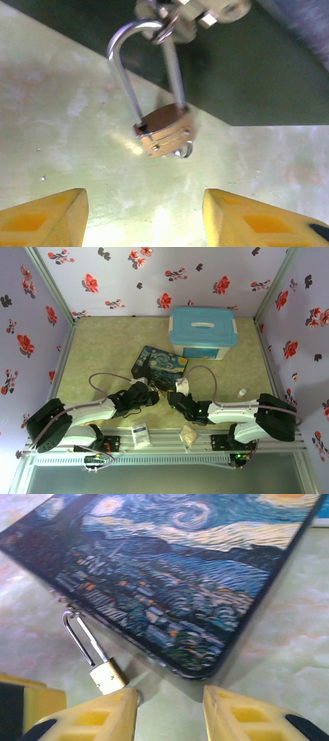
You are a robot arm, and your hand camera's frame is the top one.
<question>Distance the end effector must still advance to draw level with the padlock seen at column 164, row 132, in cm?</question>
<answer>2.2</answer>
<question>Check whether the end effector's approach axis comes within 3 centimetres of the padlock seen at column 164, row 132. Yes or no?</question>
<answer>Yes</answer>
